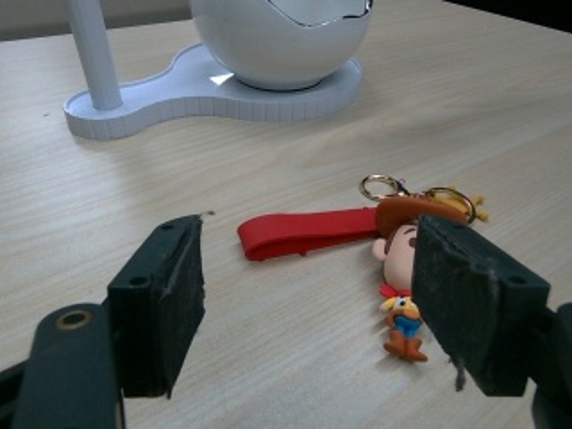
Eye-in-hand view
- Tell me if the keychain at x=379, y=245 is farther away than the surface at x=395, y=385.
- yes
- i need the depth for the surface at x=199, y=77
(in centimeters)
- 31.4cm
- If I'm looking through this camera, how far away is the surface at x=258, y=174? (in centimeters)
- 23.9cm
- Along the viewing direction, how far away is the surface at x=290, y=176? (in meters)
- 0.240m
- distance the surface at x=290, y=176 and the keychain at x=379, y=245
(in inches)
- 3.3in
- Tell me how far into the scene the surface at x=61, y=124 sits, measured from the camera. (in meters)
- 0.274m
